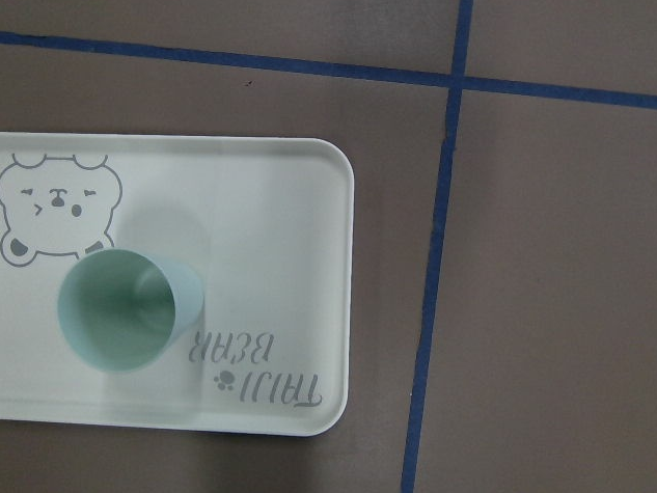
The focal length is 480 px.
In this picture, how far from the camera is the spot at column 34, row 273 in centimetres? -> 38.1
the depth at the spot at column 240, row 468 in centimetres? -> 37.1
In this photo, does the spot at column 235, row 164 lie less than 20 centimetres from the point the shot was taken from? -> No
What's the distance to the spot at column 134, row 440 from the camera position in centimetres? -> 37.6
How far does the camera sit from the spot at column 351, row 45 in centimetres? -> 37.1
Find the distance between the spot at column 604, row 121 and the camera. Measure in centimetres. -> 36.1
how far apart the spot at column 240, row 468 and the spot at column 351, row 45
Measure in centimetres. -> 33.8
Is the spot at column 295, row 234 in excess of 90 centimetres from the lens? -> No
